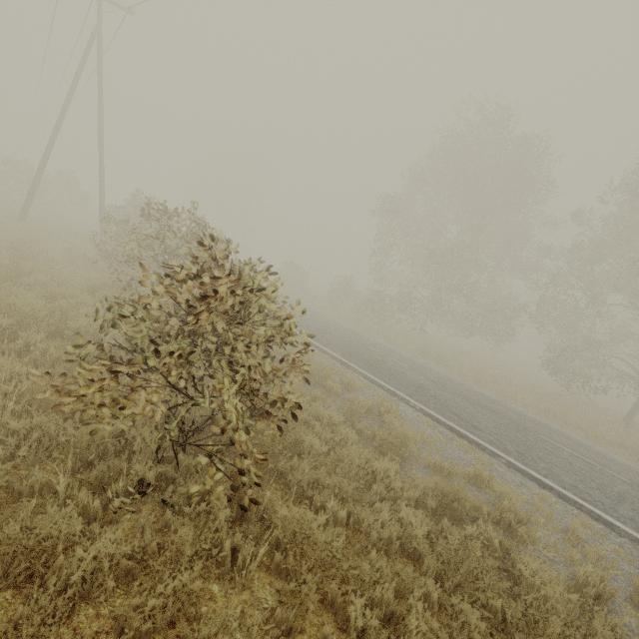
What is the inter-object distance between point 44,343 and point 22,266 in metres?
4.93

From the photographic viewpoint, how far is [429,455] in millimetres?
6617

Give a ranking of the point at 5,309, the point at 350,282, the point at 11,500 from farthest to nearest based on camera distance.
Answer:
1. the point at 350,282
2. the point at 5,309
3. the point at 11,500

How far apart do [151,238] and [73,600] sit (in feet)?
28.2

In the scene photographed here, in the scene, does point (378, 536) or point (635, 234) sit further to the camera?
point (635, 234)

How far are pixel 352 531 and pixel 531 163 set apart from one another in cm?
2685

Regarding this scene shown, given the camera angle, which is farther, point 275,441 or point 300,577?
point 275,441

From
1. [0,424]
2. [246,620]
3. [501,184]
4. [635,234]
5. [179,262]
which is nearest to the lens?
[246,620]

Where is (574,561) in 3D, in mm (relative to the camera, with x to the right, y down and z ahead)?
(3945, 3745, 4941)

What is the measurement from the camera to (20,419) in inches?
149

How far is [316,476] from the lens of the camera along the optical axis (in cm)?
488

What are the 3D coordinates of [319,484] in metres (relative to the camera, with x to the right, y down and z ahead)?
(0.01, 2.37, 4.58)

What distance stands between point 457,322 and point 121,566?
26.7 m

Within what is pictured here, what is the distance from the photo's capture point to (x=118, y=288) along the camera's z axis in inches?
368

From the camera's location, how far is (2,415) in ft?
12.4

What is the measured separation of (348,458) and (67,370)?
4810mm

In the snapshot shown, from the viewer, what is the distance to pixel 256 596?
300 cm

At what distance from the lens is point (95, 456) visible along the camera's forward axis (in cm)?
381

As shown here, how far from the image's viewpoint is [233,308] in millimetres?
3754

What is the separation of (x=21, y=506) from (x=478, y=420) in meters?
10.4

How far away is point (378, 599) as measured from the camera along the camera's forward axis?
3.27 m

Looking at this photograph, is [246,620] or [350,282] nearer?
[246,620]

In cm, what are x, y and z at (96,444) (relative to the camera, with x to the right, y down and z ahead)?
(-266, 149, 381)
